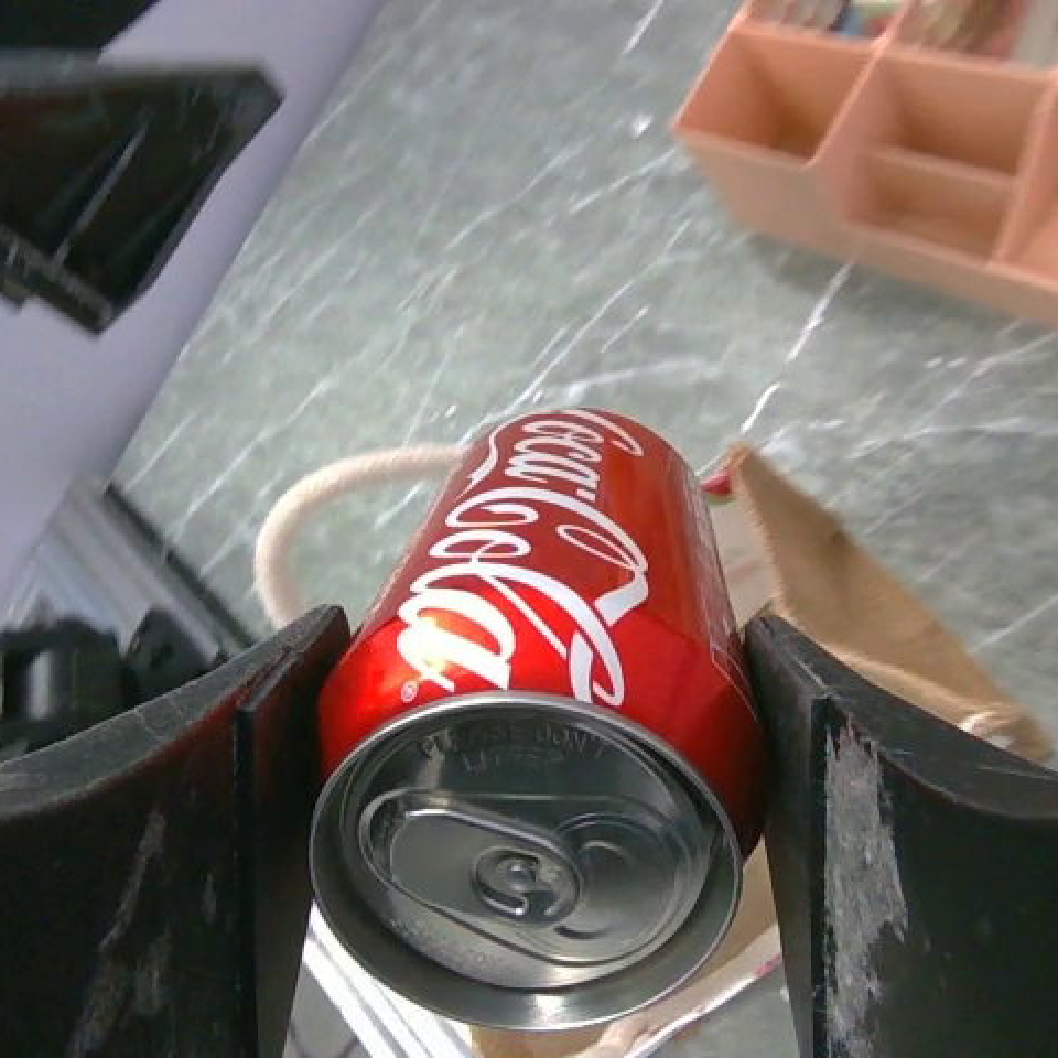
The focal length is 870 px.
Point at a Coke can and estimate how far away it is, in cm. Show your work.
Position in the image: (541, 810)
Opposite edges: (320, 704), (760, 732)
Apparent span = sqrt((760 - 320)^2 + (732 - 704)^2) = 441 px
Real span ≈ 5.7 cm
Distance = focal length * real span / apparent span = 870 * 5.7 / 441 = 11.2 cm
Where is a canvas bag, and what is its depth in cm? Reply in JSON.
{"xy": [792, 560], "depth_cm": 32.0}
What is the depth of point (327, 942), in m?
0.513
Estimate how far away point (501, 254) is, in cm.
58.9
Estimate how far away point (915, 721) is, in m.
0.094
